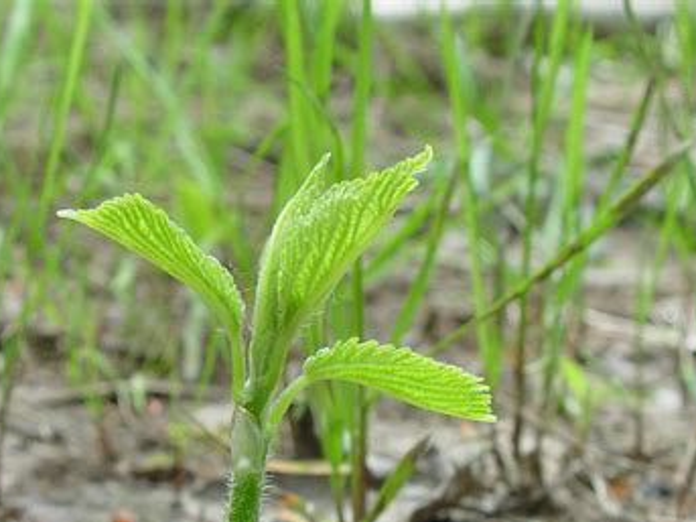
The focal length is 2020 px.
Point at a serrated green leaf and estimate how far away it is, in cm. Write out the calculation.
Position in the image: (317, 254)
Edge pixels: (252, 393), (425, 149)
Span in the image = √((425 − 252)² + (393 − 149)²) = 299 px
Actual span ≈ 4.0 cm
Depth = focal length × actual span ÷ span in the image = 2020 × 4.0 ÷ 299 = 27.0 cm
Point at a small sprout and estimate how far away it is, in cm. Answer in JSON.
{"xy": [256, 423], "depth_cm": 27.7}
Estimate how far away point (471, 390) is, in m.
0.266
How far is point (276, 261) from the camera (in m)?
0.274
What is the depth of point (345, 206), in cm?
26.2
